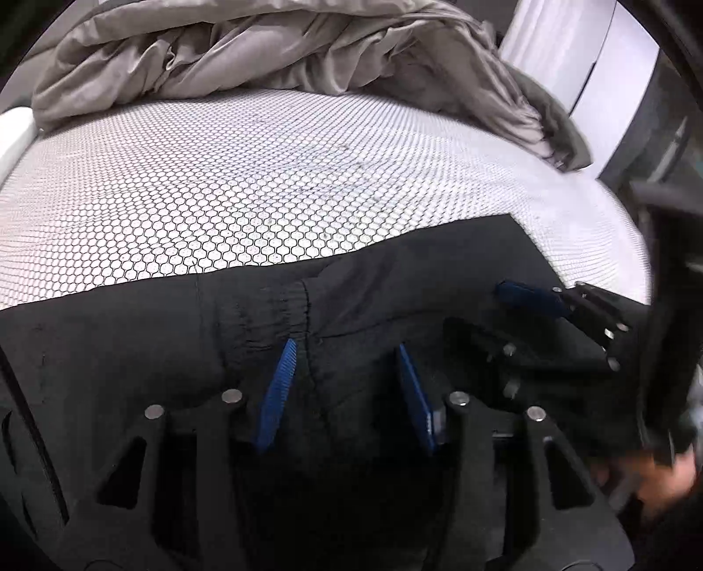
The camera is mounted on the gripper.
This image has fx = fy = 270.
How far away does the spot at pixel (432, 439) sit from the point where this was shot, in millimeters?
69 millimeters
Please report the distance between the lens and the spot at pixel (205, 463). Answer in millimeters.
54 millimeters
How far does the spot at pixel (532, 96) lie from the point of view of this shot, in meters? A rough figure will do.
0.55 meters
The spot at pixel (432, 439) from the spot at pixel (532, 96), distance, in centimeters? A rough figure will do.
98 centimeters
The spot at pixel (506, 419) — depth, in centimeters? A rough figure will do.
7 centimeters
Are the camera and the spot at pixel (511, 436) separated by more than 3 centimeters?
Yep
